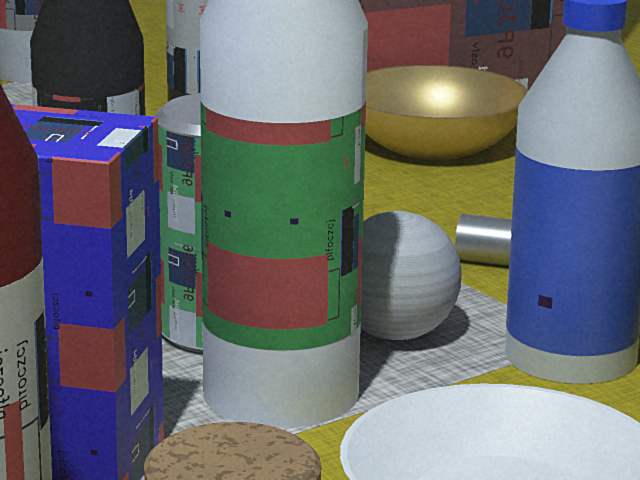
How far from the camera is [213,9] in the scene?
0.825 meters

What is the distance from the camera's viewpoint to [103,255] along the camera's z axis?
0.756 metres

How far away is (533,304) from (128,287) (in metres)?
0.231

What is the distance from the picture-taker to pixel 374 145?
1267 millimetres

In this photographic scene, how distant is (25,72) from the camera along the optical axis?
1.389 m

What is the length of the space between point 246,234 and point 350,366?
0.089 metres

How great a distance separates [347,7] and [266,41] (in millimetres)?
42

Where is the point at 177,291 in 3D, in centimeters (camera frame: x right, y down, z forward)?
(-7.2, 2.6, 93.9)

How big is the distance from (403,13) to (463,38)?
54 millimetres

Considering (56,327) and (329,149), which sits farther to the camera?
(329,149)

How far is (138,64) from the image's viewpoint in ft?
3.225

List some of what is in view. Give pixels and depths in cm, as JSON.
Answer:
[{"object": "bowl", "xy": [442, 101], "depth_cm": 130.4}]

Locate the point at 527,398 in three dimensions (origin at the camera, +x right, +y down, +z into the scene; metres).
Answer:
(0.096, 0.073, 0.858)

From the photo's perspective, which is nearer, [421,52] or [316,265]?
[316,265]

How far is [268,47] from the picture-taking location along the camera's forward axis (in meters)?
0.807

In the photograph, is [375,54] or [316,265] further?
[375,54]

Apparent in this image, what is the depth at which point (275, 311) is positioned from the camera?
0.852 metres

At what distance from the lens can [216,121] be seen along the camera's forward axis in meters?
0.833
